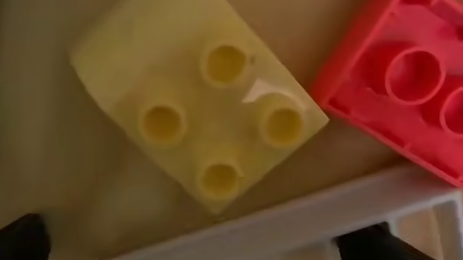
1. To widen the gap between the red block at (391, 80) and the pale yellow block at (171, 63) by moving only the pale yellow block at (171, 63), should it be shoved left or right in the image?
left
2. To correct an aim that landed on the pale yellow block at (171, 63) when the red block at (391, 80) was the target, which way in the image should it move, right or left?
right
